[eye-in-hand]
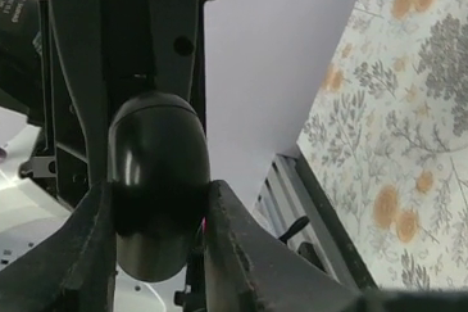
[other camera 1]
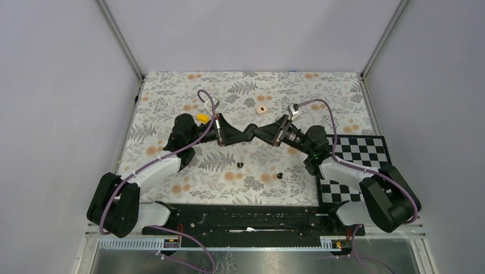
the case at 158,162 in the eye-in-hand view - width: 22 mm
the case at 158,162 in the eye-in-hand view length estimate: 49 mm
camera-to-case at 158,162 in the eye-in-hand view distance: 127 mm
